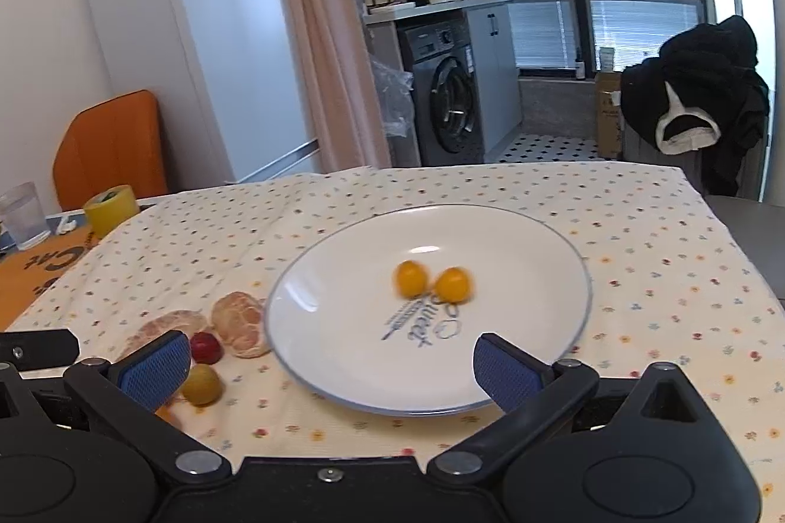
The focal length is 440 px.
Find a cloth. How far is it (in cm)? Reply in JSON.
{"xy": [677, 293], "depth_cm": 24.0}
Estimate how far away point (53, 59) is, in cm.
113.5
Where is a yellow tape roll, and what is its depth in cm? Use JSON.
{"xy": [114, 205], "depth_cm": 57.9}
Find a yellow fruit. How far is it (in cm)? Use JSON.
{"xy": [411, 280], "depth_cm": 31.1}
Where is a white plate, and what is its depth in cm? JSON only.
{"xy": [377, 352], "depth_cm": 27.5}
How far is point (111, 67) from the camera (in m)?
1.242
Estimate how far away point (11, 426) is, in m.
0.054
